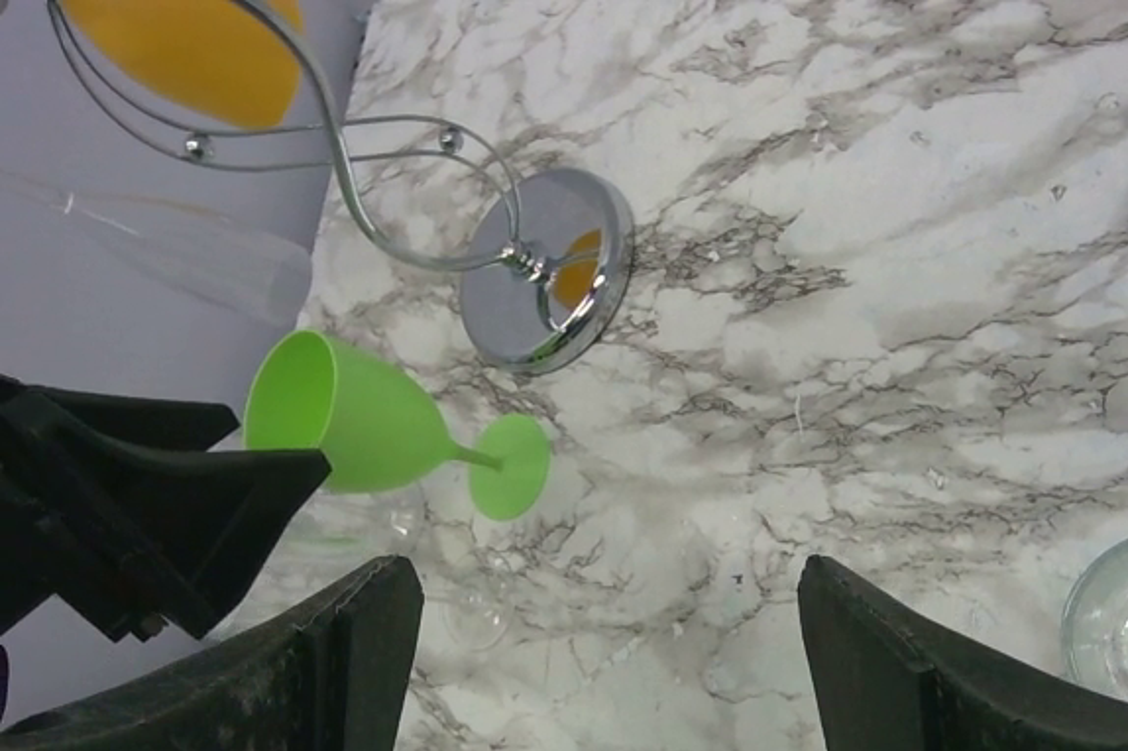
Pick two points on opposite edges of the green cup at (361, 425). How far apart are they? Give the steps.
Actual size ≈ 18.3 cm
Edge pixels: (253, 381), (536, 496)
Size in pixels = √((536 - 253)² + (496 - 381)²) = 305 px
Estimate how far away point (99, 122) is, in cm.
63.6
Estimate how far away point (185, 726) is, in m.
0.074
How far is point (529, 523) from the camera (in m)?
0.511
